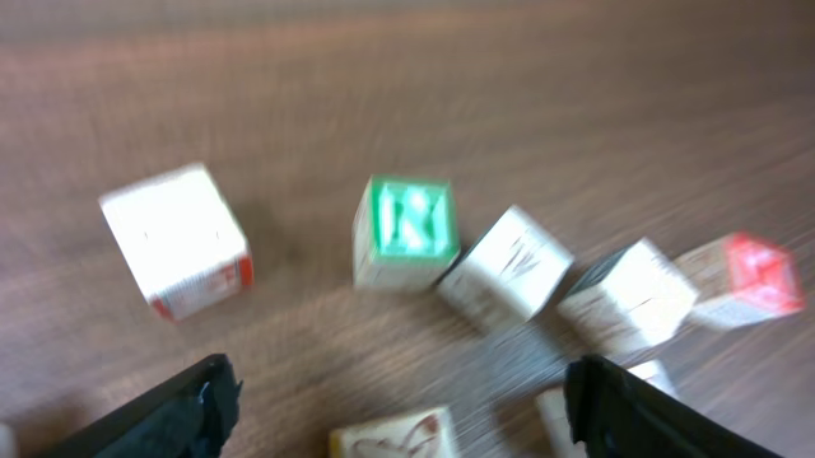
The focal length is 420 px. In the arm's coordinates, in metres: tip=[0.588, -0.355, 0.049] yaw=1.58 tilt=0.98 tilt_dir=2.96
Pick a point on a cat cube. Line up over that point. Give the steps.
Cat cube: pixel (168, 215)
Spot straight below the gripper: (362, 400)
Offset right in the picture ≈ -0.066 m
Offset up in the picture ≈ 0.045 m
Picture right, in the arm's axes = (cos(yaw), sin(yaw)) = (cos(1.58), sin(1.58)) = (-0.009, 1.000)
Picture up, in the arm's axes = (-sin(yaw), cos(yaw)) = (-1.000, -0.009)
Move = offset right * picture right + offset up * picture up = -0.066 * (-0.009, 1.000) + 0.045 * (-1.000, -0.009) = (-0.044, -0.066) m
New position = tip + move = (0.588, -0.355) + (-0.044, -0.066) = (0.544, -0.421) m
Distance to move = sqrt((-0.044)^2 + (-0.066)^2) = 0.079 m
Lined up before the move (within 0.02 m)? 0.079 >= 0.02, so no
